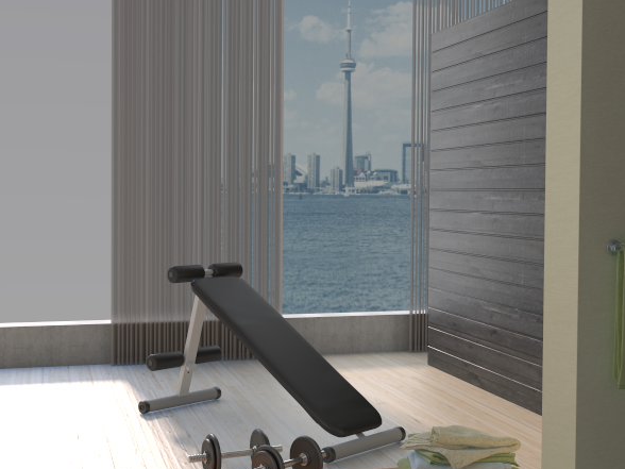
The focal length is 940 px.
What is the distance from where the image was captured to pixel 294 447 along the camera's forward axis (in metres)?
3.65

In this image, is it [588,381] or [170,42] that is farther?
[170,42]

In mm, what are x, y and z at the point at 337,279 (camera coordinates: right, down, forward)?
(966, 1714, 36291)

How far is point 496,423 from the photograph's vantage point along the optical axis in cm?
456

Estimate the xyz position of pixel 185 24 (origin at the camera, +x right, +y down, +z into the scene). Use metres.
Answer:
(-0.82, -1.35, 6.08)

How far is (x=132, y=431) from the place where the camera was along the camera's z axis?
440cm

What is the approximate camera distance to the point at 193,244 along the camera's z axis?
6151 mm

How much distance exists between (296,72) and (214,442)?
33489 millimetres

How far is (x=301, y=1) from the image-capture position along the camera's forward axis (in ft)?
119

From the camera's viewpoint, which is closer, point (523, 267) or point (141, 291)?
point (523, 267)

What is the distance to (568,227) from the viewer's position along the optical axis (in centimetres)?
281

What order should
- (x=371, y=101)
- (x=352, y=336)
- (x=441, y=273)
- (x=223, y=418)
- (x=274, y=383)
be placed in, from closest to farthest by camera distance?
(x=223, y=418) < (x=274, y=383) < (x=441, y=273) < (x=352, y=336) < (x=371, y=101)

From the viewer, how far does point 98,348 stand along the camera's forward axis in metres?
6.09

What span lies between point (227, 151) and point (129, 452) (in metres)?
2.60

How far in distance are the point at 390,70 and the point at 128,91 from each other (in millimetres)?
30197

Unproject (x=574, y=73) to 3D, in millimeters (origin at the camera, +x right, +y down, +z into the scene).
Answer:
(778, -477, 2772)

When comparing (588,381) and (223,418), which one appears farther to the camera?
(223,418)

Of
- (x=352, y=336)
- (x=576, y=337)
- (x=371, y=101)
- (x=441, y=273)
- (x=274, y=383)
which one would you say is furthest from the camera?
(x=371, y=101)

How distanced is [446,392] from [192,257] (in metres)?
1.94

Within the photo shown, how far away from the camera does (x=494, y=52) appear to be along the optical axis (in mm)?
5190

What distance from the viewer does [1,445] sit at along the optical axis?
164 inches

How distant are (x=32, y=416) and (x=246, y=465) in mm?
1388

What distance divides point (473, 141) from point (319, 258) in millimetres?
31014
